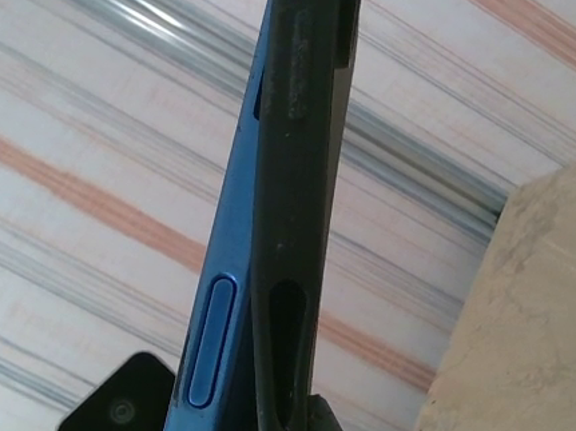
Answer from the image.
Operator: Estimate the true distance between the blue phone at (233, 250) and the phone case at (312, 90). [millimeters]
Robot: 26 millimeters
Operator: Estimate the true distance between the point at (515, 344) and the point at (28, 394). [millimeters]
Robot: 539 millimeters
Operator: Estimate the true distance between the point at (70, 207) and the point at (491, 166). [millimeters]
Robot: 536 millimeters
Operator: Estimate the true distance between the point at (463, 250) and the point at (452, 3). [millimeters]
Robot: 362 millimeters
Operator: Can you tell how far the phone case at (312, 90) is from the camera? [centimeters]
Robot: 7.4 centimeters
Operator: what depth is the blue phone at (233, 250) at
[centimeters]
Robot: 8.1 centimeters
